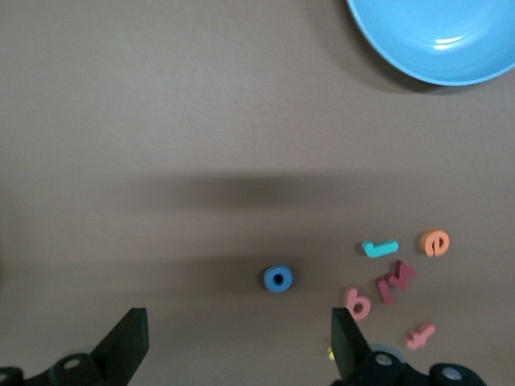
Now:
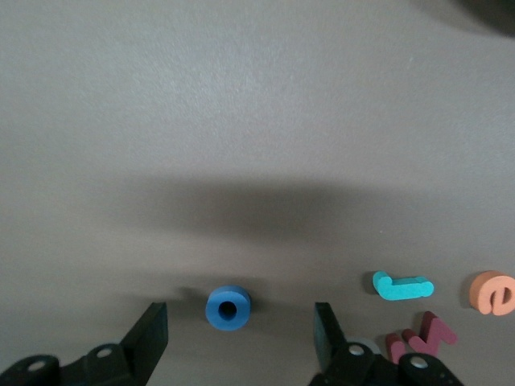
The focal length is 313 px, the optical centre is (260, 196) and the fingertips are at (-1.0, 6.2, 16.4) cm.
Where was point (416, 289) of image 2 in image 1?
[388, 247]
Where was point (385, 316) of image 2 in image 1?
[372, 267]
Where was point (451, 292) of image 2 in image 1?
[409, 245]
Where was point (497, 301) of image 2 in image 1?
[436, 247]
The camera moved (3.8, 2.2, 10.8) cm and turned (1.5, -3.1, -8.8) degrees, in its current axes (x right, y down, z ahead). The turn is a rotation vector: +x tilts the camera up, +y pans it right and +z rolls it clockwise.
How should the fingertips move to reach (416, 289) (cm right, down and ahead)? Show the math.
Match in image 1: (388, 247)
Lens distortion: small
Without the rotation = (388, 247) rotated by (-1.5, 3.1, 8.8) degrees = (399, 278)
Shift in x = 399 - 416 = -17 px
Pixels from centre = 399 - 260 = 139 px
Depth = (focal length * move right - pixels from centre * move ahead) / shift = (313 * 3.8 - 139 * 10.8) / (-17) = (1189.4 - 1501.2) / (-17) = -311.8 / (-17) = 18.3 cm
Right of the camera = (x - centre x) * depth / focal length = (416 - 260) * 18.3 / 313 = 9.1 cm
Down from the camera = (y - centre y) * depth / focal length = (289 - 196) * 18.3 / 313 = 5.4 cm
From the fingertips = (right, down, depth) - fingertips = (9.1, 5.4, 18.3) - (-1.0, 6.2, 16.4) = (10.1, -0.8, 1.9) cm
If I closed now, would that point be between the fingertips? no
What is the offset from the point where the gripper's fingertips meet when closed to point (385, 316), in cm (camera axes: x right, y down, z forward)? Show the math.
Match in image 1: (372, 267)
Lens distortion: small
Without the rotation = (372, 267) rotated by (-1.5, 3.1, 8.8) degrees = (379, 295)
Shift in y = 295 - 316 = -21 px
Pixels from centre = 295 - 196 = 99 px
Depth = (focal length * move down - pixels from centre * move ahead) / shift = (313 * 2.2 - 99 * 10.8) / (-21) = (688.6 - 1069.2) / (-21) = -380.6 / (-21) = 18.1 cm
Right of the camera = (x - centre x) * depth / focal length = (385 - 260) * 18.1 / 313 = 7.2 cm
Down from the camera = (y - centre y) * depth / focal length = (316 - 196) * 18.1 / 313 = 6.9 cm
From the fingertips = (right, down, depth) - fingertips = (7.2, 6.9, 18.1) - (-1.0, 6.2, 16.4) = (8.2, 0.7, 1.7) cm
If I closed now, would that point be between the fingertips? no
